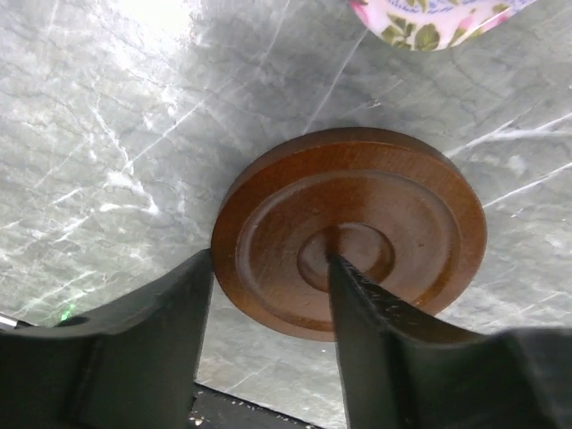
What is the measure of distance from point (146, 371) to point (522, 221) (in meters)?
0.146

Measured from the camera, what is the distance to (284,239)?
0.138 meters

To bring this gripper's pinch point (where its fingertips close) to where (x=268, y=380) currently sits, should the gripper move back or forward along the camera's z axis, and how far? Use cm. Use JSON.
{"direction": "forward", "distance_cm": 7.4}

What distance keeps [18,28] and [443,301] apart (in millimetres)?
184

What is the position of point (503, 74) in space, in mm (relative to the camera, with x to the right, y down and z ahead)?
(67, -44, 107)

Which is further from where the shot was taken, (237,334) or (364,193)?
(237,334)

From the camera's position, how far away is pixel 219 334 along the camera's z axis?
7.66 inches

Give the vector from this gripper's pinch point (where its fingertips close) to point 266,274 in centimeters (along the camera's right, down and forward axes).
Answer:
(-0.2, 0.7, 0.0)

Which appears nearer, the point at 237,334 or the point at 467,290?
the point at 467,290

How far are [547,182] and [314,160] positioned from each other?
0.090 m

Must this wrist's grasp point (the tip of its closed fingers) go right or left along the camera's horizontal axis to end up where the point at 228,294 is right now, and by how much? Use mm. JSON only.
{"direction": "left", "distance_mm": 19}

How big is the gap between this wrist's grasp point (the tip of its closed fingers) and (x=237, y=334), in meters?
0.069

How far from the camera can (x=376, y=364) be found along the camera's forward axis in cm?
7.7

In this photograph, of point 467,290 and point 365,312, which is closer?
point 365,312

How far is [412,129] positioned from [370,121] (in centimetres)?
1.5

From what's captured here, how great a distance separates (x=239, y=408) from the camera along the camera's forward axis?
0.245 metres

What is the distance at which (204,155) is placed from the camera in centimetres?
12.7

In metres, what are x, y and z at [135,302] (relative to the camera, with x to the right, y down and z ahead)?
(-0.038, 0.022, 0.089)

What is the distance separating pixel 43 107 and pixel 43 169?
0.086 feet

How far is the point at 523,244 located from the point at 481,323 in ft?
0.180

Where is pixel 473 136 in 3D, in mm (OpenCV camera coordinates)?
(65, -28, 119)

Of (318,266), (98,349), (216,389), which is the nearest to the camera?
(98,349)

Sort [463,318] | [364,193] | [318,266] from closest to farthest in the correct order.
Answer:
[364,193] < [318,266] < [463,318]

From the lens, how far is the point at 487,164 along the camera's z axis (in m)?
0.125

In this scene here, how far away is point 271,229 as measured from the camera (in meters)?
0.135

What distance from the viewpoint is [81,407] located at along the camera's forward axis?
0.204ft

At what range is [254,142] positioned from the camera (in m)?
0.123
